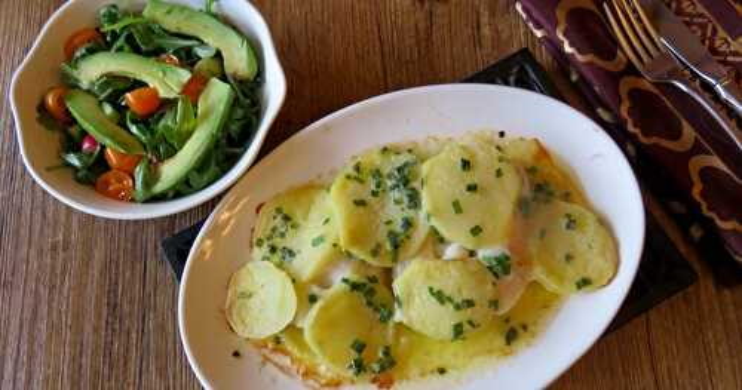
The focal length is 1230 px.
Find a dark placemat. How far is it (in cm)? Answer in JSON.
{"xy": [656, 245], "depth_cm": 69.7}
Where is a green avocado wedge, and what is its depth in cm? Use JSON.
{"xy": [132, 70], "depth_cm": 70.6}
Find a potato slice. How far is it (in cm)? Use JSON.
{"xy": [380, 206], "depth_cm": 68.3}
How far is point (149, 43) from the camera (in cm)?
71.4
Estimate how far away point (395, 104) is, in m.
0.708
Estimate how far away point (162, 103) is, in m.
0.706
